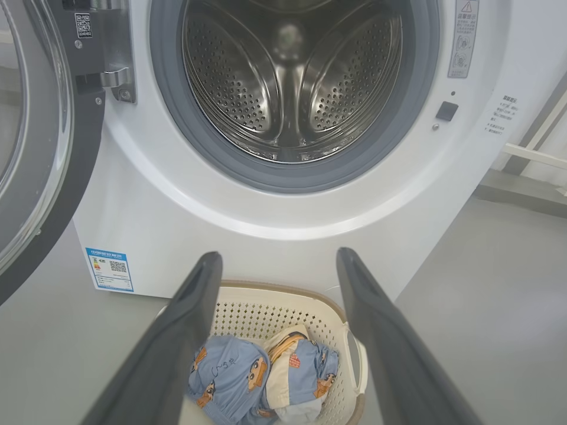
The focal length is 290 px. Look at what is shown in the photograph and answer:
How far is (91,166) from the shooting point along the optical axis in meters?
0.31

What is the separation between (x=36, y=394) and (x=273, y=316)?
0.37 metres

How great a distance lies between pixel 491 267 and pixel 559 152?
2.490ft

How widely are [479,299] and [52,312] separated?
96.8cm

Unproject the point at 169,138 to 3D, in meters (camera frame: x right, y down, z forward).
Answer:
(-0.149, -0.097, 0.380)

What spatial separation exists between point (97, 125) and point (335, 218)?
0.34 meters

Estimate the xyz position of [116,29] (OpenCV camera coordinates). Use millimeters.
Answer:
(-169, -186, 287)

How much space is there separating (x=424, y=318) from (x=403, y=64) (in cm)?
57.6

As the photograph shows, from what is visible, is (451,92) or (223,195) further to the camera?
(223,195)

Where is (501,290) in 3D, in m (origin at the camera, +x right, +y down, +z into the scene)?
(0.615, 0.220, 0.814)

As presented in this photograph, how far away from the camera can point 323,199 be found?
44.8cm

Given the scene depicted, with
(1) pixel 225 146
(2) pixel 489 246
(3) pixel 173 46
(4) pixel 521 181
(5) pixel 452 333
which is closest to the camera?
(3) pixel 173 46

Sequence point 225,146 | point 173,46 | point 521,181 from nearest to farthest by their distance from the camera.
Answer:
1. point 173,46
2. point 225,146
3. point 521,181

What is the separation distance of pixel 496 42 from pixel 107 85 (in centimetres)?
42.6

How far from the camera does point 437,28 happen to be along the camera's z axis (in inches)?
11.97

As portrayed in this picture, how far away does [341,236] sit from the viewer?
46.9cm

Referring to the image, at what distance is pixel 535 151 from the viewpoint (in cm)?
124.6

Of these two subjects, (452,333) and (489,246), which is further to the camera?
(489,246)

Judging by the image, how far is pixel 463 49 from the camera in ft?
1.04

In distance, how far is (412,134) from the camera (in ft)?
1.26

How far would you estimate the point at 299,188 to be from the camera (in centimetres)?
43.5

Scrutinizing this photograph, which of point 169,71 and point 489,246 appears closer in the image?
point 169,71

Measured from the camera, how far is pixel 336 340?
1.589 feet
